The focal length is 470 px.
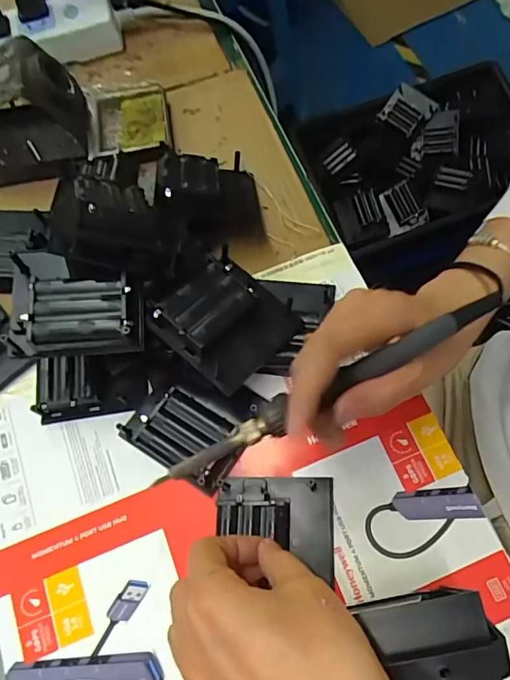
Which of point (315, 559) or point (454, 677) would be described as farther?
point (315, 559)

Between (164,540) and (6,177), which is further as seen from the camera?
(6,177)

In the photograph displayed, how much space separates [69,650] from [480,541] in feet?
0.88

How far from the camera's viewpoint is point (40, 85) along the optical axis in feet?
1.30

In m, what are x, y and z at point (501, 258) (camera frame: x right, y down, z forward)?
(0.173, -0.055, 0.321)

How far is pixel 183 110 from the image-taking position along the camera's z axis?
46.8 centimetres

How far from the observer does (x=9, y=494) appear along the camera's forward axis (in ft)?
1.10

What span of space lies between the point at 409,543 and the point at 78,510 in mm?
225

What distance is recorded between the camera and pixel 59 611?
0.30m

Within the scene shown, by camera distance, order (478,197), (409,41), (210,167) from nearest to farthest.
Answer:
(210,167) < (478,197) < (409,41)

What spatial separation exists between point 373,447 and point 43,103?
0.35 metres

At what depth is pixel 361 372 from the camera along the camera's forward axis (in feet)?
0.81

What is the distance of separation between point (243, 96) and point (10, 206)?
8.75 inches

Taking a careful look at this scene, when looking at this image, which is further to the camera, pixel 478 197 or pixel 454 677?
pixel 478 197

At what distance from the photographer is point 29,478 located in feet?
1.11

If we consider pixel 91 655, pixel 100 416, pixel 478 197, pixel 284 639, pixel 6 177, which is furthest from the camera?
pixel 478 197

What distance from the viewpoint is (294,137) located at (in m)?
0.84

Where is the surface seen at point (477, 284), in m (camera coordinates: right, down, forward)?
(0.135, -0.032, 0.277)

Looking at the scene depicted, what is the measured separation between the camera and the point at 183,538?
30.4 centimetres

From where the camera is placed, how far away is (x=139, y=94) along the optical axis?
18.11 inches

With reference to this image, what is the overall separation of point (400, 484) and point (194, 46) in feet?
1.46

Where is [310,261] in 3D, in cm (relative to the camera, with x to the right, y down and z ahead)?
(4.6, -5.9, 38.2)

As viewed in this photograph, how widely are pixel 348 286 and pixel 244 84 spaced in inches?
8.91
